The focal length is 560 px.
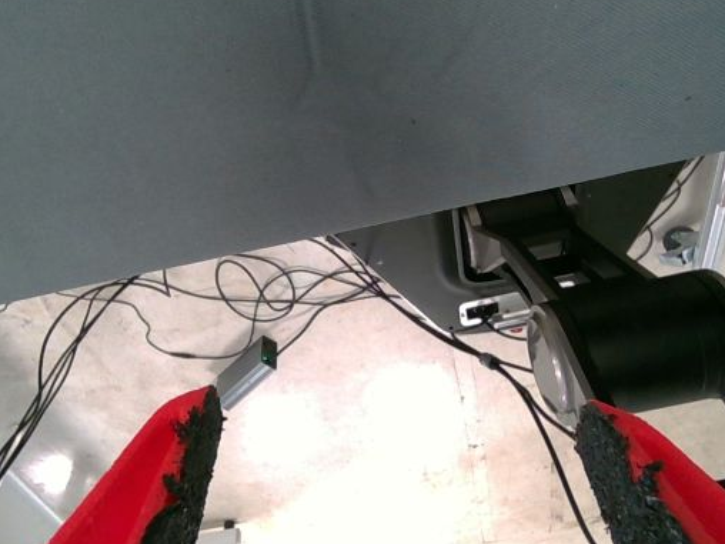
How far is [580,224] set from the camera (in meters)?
0.839

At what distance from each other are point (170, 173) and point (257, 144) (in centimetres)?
3.6

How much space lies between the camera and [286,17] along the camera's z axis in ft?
0.613

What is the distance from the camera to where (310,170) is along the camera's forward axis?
0.726ft

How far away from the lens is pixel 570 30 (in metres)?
0.200

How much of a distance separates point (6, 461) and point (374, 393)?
0.981 meters

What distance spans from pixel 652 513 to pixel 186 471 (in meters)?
0.064

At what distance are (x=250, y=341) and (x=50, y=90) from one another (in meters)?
1.303

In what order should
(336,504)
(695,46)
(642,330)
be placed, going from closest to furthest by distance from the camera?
1. (695,46)
2. (642,330)
3. (336,504)

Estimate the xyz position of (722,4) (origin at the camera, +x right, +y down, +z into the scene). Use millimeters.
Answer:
(128, -95, 201)

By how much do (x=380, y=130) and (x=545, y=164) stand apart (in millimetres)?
72

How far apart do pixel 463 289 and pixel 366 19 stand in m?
0.848

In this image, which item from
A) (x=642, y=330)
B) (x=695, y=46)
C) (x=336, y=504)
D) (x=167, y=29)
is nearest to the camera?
(x=167, y=29)

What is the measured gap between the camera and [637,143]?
23.0 cm

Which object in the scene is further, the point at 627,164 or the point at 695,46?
the point at 627,164

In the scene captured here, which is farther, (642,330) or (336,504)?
(336,504)

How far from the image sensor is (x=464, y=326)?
3.471ft

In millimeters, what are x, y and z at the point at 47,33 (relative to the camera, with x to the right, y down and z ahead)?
(-104, -79, 182)

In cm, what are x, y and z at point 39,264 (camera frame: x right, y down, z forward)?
(-13.9, -0.3, 23.3)

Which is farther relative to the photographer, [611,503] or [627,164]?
[627,164]

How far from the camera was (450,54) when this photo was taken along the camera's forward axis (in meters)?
0.201

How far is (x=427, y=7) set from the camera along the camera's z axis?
0.190 metres

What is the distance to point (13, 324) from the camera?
4.336 ft
